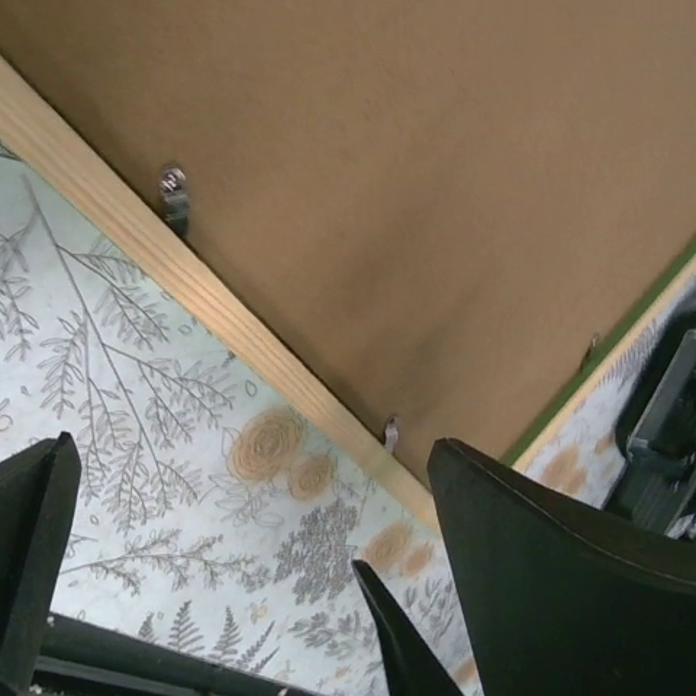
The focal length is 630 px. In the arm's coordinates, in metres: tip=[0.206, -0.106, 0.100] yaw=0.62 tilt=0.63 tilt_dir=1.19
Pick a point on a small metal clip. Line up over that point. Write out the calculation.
Small metal clip: at (173, 181)
Spot straight below the gripper: (115, 292)
Offset right in the image: about 0.020 m
Offset up in the image: about 0.038 m
Image right, in the arm's axes = (cos(yaw), sin(yaw)) = (cos(0.62), sin(0.62)) = (0.814, 0.581)
Image up, in the arm's axes = (-sin(yaw), cos(yaw)) = (-0.581, 0.814)
Move = offset right * image right + offset up * image up = 0.020 * (0.814, 0.581) + 0.038 * (-0.581, 0.814) = (-0.006, 0.043) m
Target = tip + move = (0.206, -0.106) + (-0.006, 0.043) = (0.200, -0.063) m
Distance to move = sqrt((-0.006)^2 + 0.043^2) = 0.043 m
Already lined up (within 0.02 m)? 0.043 >= 0.02, so no
